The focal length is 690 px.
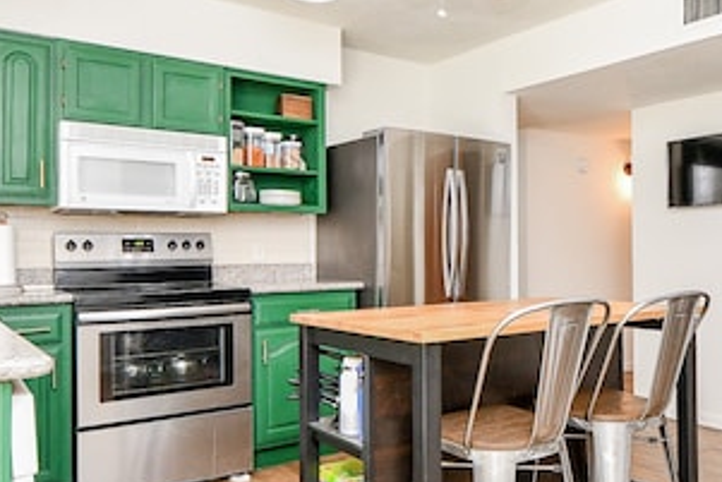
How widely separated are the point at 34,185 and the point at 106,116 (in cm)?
49

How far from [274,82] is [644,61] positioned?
218cm

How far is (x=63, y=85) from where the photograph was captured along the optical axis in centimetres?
368

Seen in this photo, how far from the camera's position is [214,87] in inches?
160

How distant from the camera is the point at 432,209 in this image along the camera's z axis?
4152 millimetres

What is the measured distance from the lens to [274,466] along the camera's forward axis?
152 inches

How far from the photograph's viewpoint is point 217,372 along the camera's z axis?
3.63m

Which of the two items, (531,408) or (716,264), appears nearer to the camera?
(531,408)

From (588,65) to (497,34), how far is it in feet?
2.52

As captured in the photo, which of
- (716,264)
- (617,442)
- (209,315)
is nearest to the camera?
(617,442)

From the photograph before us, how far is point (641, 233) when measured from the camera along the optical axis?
481 cm

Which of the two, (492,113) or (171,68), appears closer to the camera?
(171,68)

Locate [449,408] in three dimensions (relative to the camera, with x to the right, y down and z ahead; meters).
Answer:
(0.33, 0.60, 2.45)

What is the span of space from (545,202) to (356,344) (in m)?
4.20

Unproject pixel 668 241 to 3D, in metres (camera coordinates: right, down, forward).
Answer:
(2.16, 0.00, 4.62)

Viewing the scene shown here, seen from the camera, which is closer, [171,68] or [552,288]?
[171,68]

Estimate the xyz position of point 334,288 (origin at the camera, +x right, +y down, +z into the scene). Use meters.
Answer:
(-0.13, 0.27, 4.00)

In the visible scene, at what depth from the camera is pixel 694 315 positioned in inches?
87.5

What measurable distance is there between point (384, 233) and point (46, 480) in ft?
6.59

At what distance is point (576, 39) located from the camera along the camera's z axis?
3.92 meters

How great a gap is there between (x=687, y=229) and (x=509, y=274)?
4.19 feet

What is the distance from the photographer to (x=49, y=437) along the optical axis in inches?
130

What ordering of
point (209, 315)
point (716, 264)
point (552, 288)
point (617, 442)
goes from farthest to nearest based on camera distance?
point (552, 288) → point (716, 264) → point (209, 315) → point (617, 442)
